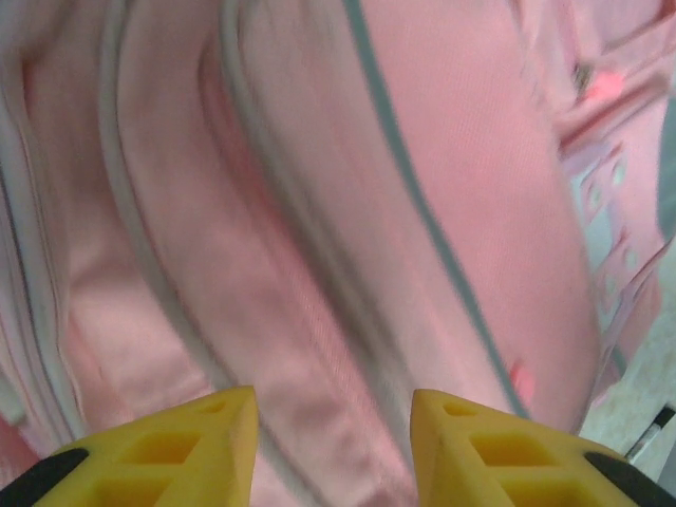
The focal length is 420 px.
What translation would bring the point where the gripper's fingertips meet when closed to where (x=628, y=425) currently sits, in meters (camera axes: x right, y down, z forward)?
(0.380, 0.180, 0.431)

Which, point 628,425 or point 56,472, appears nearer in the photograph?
point 56,472

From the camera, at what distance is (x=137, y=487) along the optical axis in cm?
6.0

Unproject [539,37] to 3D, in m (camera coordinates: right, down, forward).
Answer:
(0.105, -0.110, 0.207)

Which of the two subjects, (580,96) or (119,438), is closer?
(119,438)

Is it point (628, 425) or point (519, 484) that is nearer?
point (519, 484)

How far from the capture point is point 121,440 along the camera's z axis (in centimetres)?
6.8

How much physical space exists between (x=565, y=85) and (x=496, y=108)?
0.055 metres

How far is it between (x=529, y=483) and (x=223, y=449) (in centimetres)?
4.7

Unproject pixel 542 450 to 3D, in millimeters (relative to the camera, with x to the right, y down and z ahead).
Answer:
(34, 31, 66)

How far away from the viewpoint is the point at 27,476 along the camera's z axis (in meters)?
0.058

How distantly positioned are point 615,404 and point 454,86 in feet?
1.578

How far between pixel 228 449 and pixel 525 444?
51mm

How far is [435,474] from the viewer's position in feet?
0.246

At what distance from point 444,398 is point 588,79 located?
0.755ft

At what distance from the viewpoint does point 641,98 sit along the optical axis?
0.840 feet

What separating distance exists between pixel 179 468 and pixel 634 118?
1.018 feet

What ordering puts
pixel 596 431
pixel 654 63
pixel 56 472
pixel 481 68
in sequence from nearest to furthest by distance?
pixel 56 472
pixel 481 68
pixel 654 63
pixel 596 431

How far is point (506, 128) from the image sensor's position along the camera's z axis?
0.687 ft

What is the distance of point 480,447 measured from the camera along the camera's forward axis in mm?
71

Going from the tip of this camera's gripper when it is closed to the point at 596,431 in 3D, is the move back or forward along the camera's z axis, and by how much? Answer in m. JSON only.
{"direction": "forward", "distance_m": 0.384}

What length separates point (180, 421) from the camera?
74 millimetres

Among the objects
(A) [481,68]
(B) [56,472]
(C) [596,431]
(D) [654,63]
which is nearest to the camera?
(B) [56,472]

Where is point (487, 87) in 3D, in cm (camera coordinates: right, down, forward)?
(7.5, -8.2, 19.8)

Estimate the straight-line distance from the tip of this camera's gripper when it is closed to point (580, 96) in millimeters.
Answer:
234

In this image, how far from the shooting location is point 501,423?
0.074m

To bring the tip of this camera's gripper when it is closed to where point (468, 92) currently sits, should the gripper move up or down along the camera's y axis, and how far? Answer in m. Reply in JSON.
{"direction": "up", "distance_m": 0.112}
